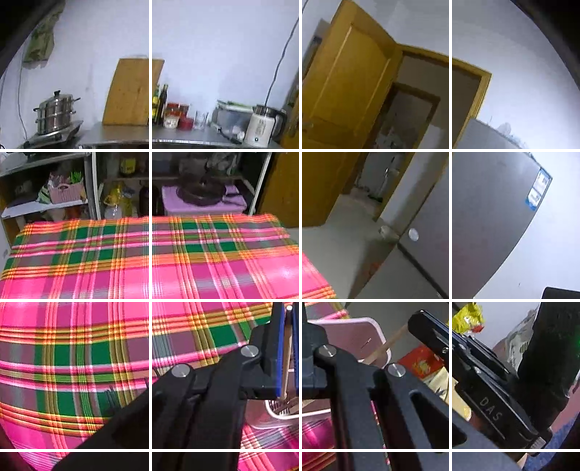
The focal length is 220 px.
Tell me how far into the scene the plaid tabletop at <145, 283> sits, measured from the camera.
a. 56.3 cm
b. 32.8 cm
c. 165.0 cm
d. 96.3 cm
b. 32.8 cm

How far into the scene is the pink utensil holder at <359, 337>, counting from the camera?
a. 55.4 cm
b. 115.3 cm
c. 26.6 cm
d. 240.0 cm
c. 26.6 cm

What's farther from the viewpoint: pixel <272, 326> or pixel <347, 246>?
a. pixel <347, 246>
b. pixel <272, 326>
a. pixel <347, 246>

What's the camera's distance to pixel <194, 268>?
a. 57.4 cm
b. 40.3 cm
b. 40.3 cm

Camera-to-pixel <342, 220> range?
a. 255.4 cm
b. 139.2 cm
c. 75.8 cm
a. 255.4 cm

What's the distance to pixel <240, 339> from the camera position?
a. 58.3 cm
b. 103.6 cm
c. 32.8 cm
c. 32.8 cm

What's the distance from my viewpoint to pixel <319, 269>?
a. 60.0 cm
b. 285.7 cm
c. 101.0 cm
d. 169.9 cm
d. 169.9 cm

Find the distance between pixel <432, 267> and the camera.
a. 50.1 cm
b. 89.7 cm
b. 89.7 cm

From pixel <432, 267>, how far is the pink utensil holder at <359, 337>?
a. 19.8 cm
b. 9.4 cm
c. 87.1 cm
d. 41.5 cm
c. 87.1 cm

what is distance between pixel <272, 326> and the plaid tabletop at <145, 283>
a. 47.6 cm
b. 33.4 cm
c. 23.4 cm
b. 33.4 cm

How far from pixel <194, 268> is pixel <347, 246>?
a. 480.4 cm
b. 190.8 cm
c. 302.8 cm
b. 190.8 cm

